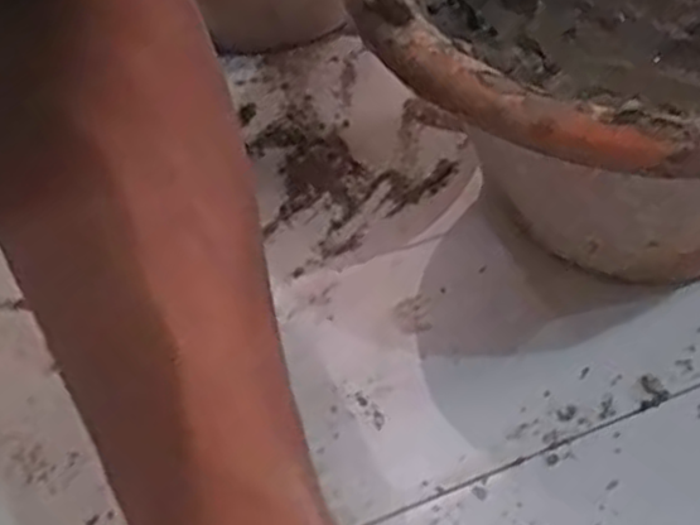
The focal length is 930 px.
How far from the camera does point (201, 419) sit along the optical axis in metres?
0.22

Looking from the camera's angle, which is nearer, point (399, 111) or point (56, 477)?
point (56, 477)

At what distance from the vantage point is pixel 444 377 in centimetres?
43.2

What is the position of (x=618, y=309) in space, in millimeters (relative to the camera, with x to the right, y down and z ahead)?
(130, 23, 438)

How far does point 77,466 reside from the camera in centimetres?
43.3

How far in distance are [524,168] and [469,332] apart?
89 millimetres

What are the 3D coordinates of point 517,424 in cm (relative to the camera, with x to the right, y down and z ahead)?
(7.5, 7.2, 41.0)

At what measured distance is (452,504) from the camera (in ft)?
1.29

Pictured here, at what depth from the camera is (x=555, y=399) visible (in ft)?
1.35

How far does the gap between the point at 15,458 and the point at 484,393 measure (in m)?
0.21

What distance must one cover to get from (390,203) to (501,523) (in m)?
0.18

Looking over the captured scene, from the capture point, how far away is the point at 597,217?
38.8 cm

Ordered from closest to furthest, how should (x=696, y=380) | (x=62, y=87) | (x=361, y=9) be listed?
(x=62, y=87)
(x=361, y=9)
(x=696, y=380)

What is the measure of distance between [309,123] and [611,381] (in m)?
0.23

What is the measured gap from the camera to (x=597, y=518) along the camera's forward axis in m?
0.38

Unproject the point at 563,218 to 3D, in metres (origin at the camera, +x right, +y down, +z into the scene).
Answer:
(0.096, -0.020, 0.410)

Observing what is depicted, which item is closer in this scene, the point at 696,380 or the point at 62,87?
the point at 62,87

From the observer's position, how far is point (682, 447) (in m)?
0.39

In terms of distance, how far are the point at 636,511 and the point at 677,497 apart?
0.061 feet

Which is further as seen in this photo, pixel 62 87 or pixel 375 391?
pixel 375 391

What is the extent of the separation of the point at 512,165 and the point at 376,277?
0.328 ft

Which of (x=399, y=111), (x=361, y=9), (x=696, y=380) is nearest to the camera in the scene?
(x=361, y=9)

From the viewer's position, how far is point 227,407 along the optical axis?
0.23m
